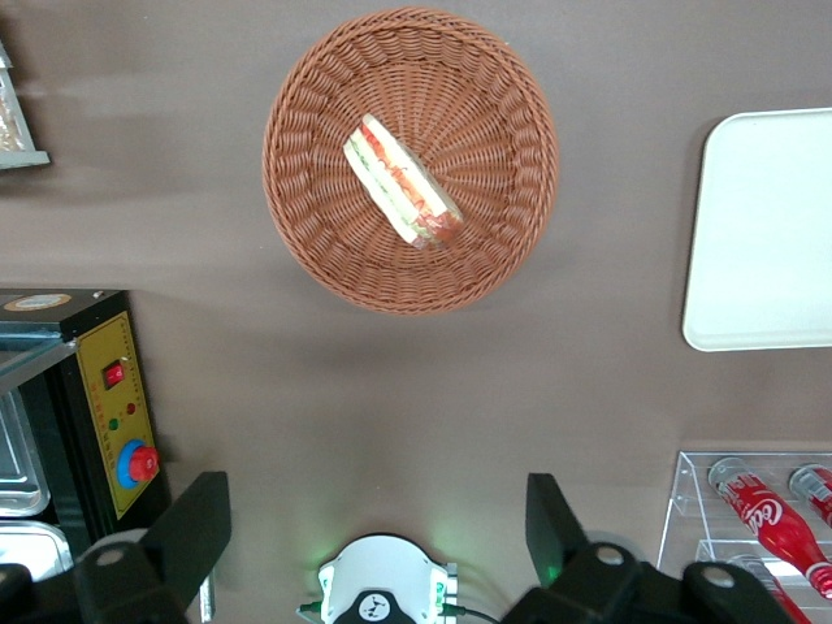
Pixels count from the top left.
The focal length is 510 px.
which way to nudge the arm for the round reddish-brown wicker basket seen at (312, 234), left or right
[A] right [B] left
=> B
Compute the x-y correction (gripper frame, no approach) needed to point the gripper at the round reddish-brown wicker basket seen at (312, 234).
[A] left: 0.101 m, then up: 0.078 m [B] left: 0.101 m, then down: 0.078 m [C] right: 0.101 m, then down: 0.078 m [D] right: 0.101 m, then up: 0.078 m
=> A
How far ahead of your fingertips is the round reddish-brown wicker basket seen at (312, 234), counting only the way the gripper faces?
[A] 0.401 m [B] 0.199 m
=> A
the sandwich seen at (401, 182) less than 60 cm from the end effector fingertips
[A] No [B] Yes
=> B
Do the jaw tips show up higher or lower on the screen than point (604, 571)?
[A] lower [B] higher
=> B
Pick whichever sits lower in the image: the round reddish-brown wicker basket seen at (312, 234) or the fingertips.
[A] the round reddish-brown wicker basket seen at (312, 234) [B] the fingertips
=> B
